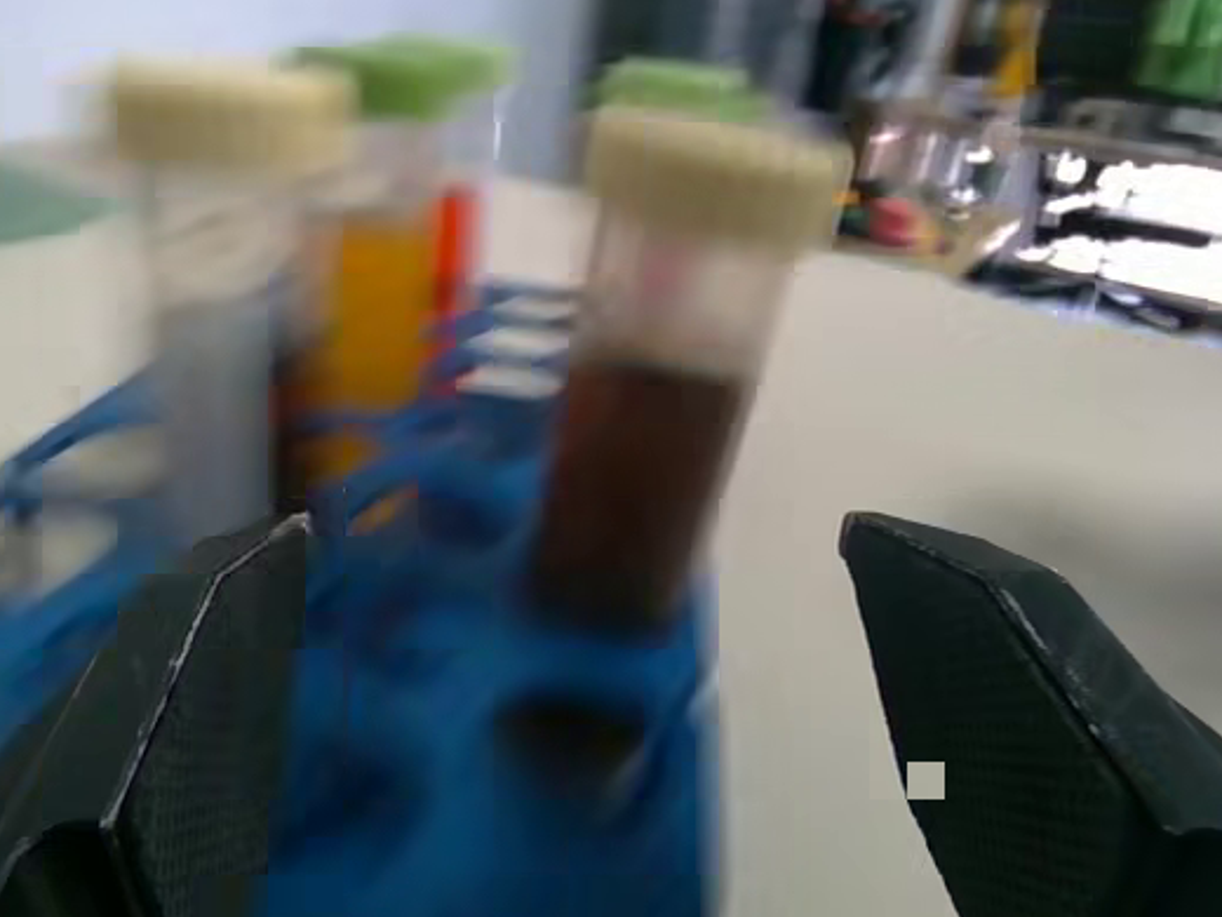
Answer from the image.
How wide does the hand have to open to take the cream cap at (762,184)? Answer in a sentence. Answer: From the image, the width of the cream cap at (762,184) is estimated at 1.5 cm.
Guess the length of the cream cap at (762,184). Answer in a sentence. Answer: Judging from the image, the cream cap at (762,184) is about 3.6 cm long.
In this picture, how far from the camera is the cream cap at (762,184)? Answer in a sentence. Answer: The camera is separated from the cream cap at (762,184) by 12.5 cm.
